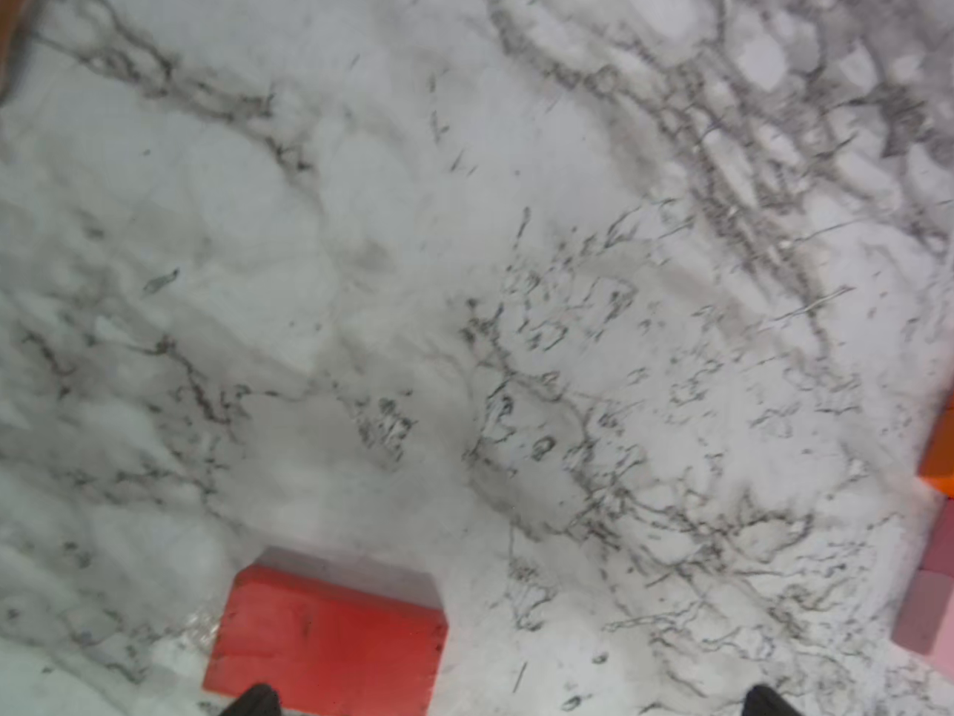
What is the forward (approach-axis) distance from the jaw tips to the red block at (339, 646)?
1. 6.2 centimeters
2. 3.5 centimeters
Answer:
2
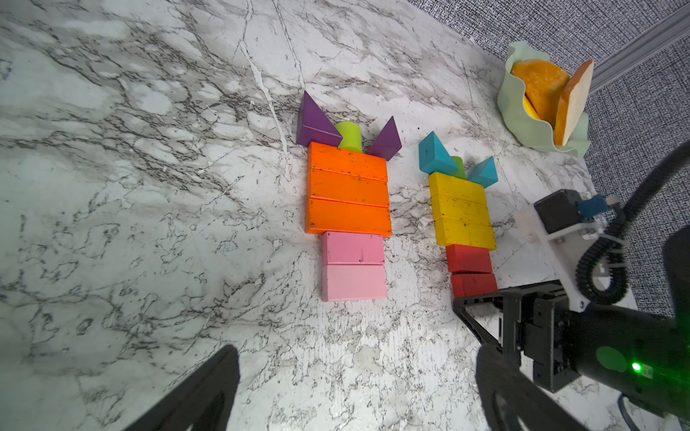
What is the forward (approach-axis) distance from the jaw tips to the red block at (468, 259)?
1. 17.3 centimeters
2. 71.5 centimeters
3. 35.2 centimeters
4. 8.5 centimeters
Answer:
1
